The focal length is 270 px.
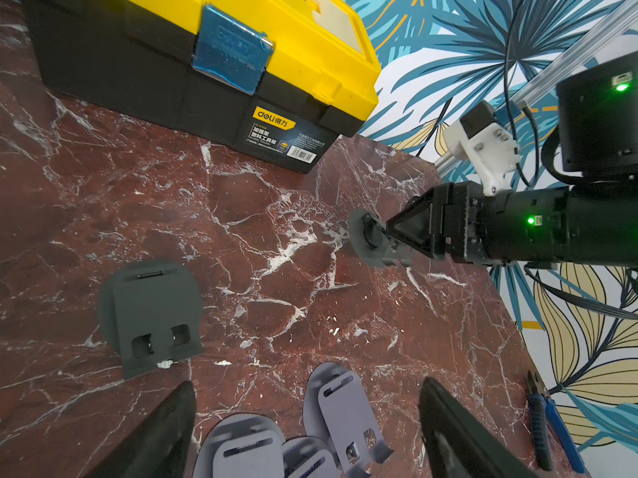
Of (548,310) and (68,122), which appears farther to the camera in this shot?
(548,310)

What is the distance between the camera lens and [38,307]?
19.7 cm

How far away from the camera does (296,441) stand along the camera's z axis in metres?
0.257

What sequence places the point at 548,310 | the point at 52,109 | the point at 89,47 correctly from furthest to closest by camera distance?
the point at 548,310, the point at 52,109, the point at 89,47

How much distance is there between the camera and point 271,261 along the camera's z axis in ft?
1.096

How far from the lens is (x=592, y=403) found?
1.793 ft

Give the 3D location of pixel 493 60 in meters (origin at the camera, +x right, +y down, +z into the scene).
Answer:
(0.363, -0.351, 0.576)

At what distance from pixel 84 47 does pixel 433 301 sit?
22.01 inches

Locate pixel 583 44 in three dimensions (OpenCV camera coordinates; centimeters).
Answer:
(54.8, -37.9, 58.1)

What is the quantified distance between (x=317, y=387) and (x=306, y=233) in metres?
0.186

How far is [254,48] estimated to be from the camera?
0.839ft

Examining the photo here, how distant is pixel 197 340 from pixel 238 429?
82mm

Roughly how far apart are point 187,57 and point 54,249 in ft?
0.662

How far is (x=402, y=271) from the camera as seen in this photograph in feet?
1.561

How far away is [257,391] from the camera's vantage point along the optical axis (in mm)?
259

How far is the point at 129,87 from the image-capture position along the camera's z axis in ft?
0.921

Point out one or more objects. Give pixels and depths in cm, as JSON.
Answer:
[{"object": "folded dark stand", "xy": [151, 311], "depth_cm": 22.2}, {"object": "held stand", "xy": [368, 242], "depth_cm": 37.5}]

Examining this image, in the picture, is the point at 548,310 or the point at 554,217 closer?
the point at 554,217
